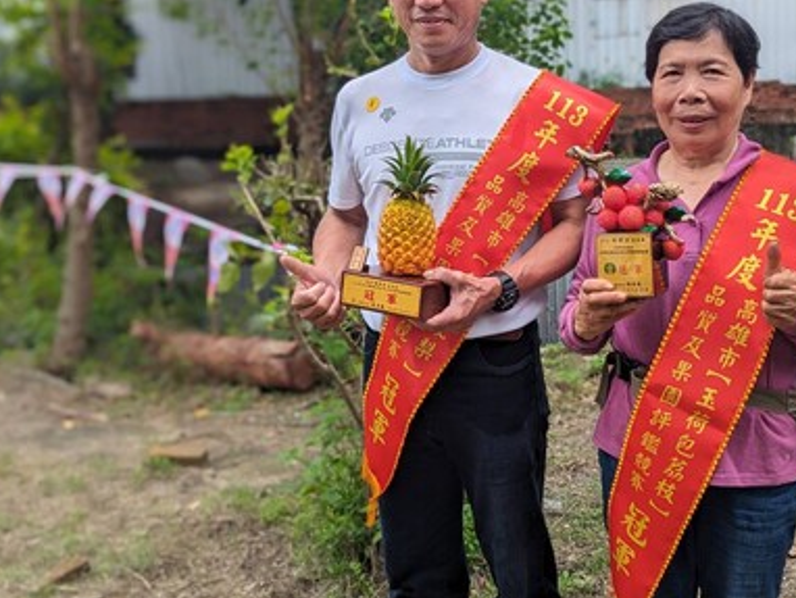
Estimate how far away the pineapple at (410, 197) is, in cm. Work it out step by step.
Endpoints: (408, 136), (408, 276)
Physical size ≈ 30.1 cm
Size in pixels = 276 - 136 = 140 px
Focal length ≈ 1010 px
Depth = focal length * physical size / size in pixels = 1010 * 30.1 / 140 = 217.2 cm
